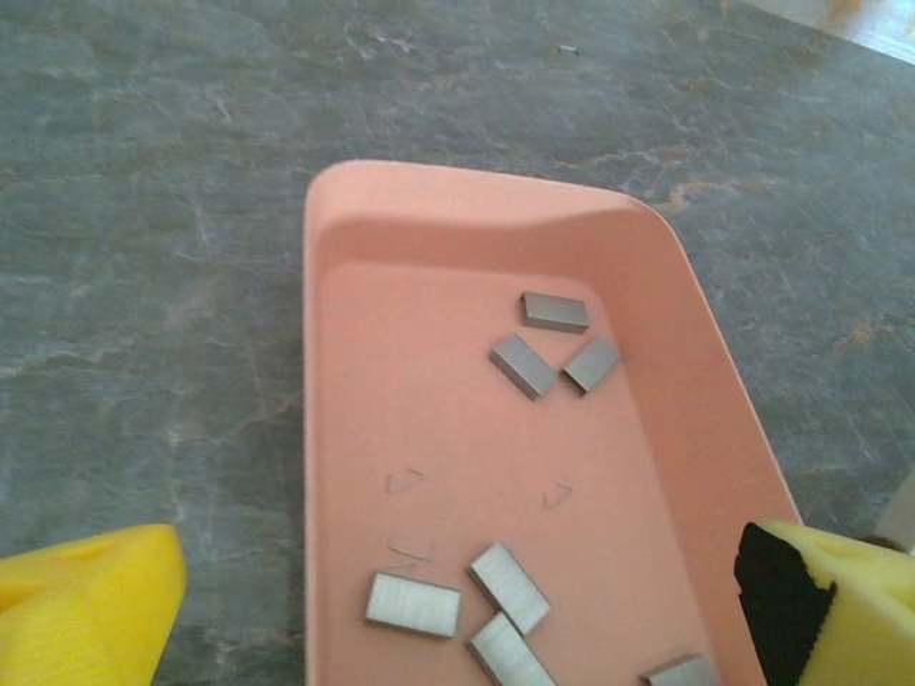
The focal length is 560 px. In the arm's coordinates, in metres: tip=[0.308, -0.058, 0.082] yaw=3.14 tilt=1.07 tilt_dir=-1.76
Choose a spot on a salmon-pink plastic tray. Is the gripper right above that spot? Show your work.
Salmon-pink plastic tray: at (433, 463)
Going straight down, the gripper lands at: (380, 611)
Gap right in the picture ≈ 0.015 m
Gap up in the picture ≈ 0.044 m
Picture right, in the arm's axes = (cos(yaw), sin(yaw)) = (cos(3.14), sin(3.14)) = (-1.000, 0.002)
Picture up, in the arm's axes = (-sin(yaw), cos(yaw)) = (-0.002, -1.000)
Move = gap right × picture right + gap up × picture up = 0.015 × (-1.000, 0.002) + 0.044 × (-0.002, -1.000) = (-0.015, -0.044) m
Target = tip + move = (0.308, -0.058) + (-0.015, -0.044) = (0.293, -0.102) m
Length of the move = √((-0.015)² + (-0.044)²) = 0.046 m
Lined up (within 0.02 m)? 0.046 ≥ 0.02, so no
